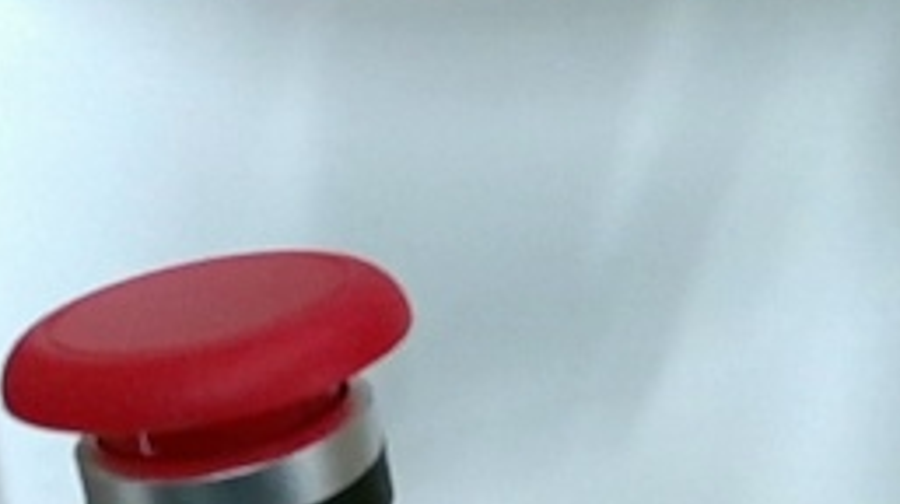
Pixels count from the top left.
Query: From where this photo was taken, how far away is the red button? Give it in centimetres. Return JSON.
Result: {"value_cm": 12.9}
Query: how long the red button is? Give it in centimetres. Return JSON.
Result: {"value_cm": 4.0}
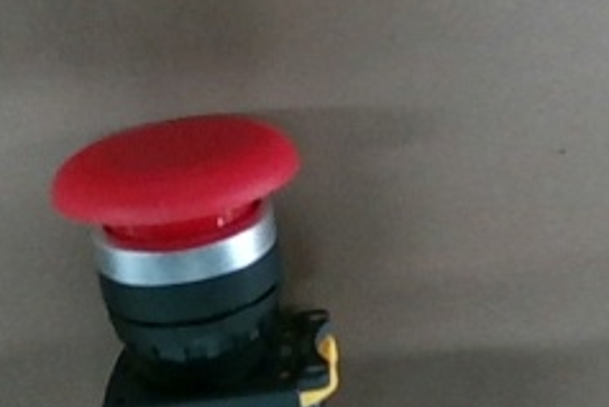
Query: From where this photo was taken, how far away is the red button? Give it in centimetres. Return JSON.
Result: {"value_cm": 15.6}
